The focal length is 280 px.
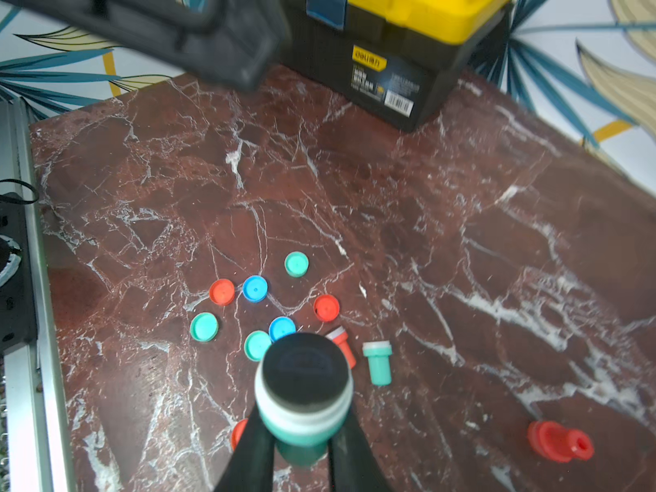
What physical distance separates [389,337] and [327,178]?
0.206 metres

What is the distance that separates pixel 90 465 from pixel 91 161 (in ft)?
1.144

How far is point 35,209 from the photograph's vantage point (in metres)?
0.316

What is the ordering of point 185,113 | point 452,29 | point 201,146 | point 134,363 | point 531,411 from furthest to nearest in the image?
point 185,113 → point 201,146 → point 452,29 → point 531,411 → point 134,363

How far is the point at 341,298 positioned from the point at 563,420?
0.718ft

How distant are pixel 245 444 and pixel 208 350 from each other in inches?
8.96

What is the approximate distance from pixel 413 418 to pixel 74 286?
1.223 feet

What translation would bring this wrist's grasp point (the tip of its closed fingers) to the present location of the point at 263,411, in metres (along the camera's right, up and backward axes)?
(-0.007, 0.010, 0.026)

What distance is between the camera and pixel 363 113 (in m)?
0.448

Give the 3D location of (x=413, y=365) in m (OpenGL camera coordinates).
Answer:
(0.082, -0.108, -0.281)

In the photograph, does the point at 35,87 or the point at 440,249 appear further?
the point at 35,87

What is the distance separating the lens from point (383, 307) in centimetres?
30.4

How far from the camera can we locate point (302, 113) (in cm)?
43.8

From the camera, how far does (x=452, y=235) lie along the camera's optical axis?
1.165ft

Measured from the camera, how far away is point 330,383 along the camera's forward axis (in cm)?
7.1

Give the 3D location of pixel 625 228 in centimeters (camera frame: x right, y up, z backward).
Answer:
(36.6, 2.1, -38.3)

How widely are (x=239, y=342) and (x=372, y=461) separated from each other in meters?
0.234

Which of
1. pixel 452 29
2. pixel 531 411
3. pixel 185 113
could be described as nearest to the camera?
pixel 531 411

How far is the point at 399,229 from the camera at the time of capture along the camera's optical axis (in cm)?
35.2

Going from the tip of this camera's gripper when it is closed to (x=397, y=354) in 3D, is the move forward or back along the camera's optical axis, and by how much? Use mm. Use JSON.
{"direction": "forward", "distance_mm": 188}

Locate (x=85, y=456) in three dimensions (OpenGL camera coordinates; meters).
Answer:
(-0.207, -0.167, -0.217)

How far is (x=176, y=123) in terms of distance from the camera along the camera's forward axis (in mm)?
408

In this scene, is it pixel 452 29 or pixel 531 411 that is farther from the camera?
pixel 452 29

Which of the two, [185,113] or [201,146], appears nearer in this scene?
[201,146]

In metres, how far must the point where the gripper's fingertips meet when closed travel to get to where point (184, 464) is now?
0.210

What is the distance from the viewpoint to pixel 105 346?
0.841 ft

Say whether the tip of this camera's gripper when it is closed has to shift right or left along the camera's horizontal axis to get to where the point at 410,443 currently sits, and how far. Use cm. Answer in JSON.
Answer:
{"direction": "right", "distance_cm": 7.9}
